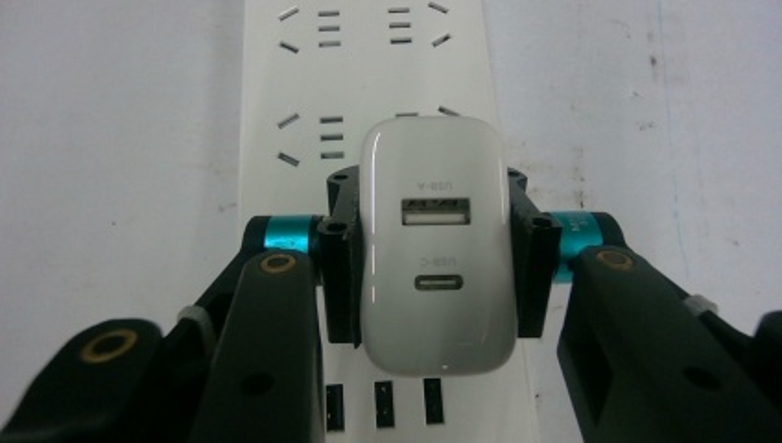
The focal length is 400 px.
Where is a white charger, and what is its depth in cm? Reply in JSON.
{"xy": [436, 268], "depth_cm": 9.2}
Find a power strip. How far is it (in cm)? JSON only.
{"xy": [369, 63], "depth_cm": 13.8}
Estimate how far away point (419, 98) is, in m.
0.135
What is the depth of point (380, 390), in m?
0.113
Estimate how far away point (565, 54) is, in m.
0.174
